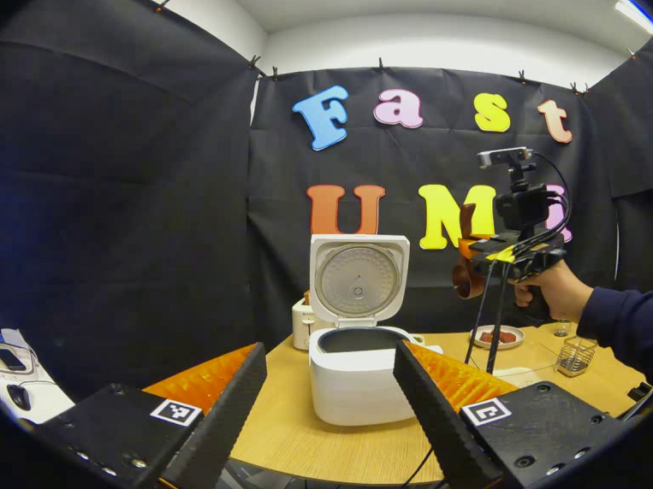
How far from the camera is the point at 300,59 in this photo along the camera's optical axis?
1547 millimetres

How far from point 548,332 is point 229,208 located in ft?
4.456

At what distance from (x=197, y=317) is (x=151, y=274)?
25.6 cm

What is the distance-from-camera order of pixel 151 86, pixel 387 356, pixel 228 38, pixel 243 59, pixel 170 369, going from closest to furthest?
1. pixel 387 356
2. pixel 151 86
3. pixel 170 369
4. pixel 243 59
5. pixel 228 38

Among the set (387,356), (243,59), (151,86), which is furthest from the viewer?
(243,59)

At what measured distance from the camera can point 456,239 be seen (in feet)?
3.380

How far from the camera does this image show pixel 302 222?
44.22 inches

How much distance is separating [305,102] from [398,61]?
546mm

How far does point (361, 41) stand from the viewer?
1.442 meters

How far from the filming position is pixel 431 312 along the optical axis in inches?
40.46

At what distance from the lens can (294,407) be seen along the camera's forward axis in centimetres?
46.6

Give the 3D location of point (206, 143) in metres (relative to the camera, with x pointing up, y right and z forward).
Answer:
(0.417, -0.450, 0.878)

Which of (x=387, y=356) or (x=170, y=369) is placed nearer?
(x=387, y=356)

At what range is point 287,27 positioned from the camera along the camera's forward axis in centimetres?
160.8

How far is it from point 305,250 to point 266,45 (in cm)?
195.8

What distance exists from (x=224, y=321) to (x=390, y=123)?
117.7cm

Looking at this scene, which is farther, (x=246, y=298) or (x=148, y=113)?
(x=246, y=298)

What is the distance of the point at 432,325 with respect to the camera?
102.2 centimetres

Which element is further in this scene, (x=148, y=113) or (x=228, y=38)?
(x=228, y=38)

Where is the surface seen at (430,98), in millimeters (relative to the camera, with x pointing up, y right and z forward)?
(767, 477, 1035)

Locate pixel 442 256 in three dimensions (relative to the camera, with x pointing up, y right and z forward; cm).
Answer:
(-5.8, 46.9, 104.1)

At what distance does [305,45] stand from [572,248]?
2.276 metres

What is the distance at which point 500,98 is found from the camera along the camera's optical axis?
3.146 ft
